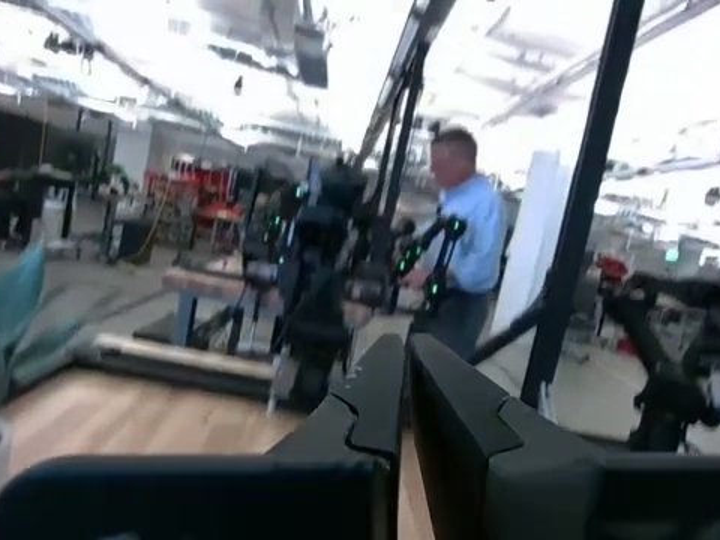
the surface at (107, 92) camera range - 4.7 m.
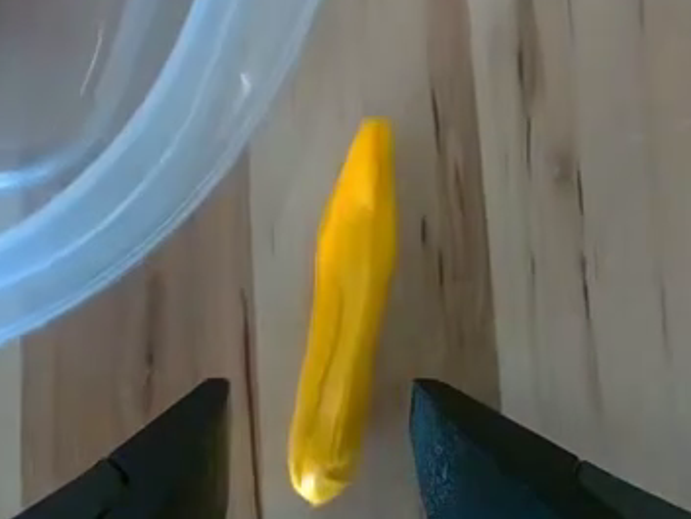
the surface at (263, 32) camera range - 0.1 m.
